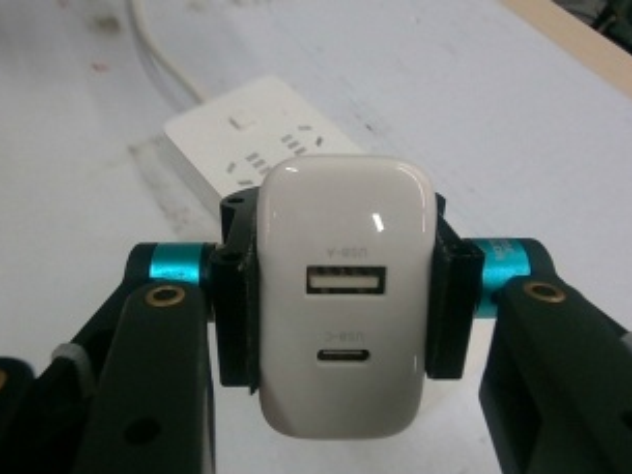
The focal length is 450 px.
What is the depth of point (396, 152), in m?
0.304
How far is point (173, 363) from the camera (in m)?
0.061
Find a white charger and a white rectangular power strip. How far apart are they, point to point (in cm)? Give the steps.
White charger: at (345, 214), depth ≈ 9.0 cm
White rectangular power strip: at (257, 127), depth ≈ 26.7 cm
Gap across the image ≈ 7.2 cm
Depth gap = 26.7 - 9.0 = 17.7 cm
Total distance = √(gap across the image² + depth gap²) = √(7.2² + 17.7²) = 19.1 cm
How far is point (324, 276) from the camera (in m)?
0.091
